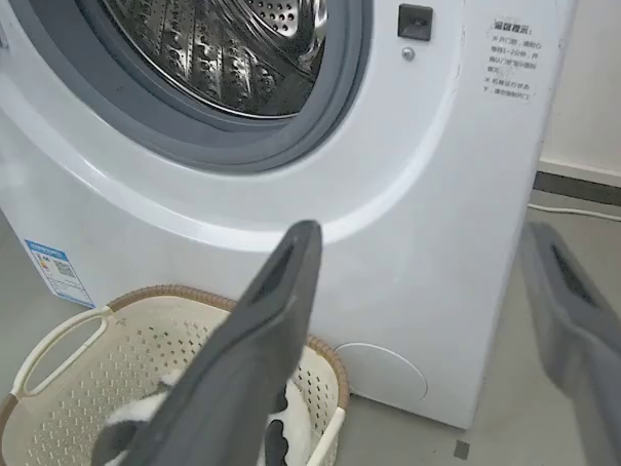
The estimated distance from the basket at pixel column 60, row 382 to the surface at column 590, row 364 is 590 mm.
The z-distance from the camera to the basket at pixel column 60, row 382 is 567 mm.
The z-distance from the camera to the surface at column 217, row 141 is 503 mm.
Between the surface at column 478, row 298 and the surface at column 542, row 422, the lens is nearest to the surface at column 478, row 298.
The photo places the surface at column 120, row 201 at a depth of 571 mm.
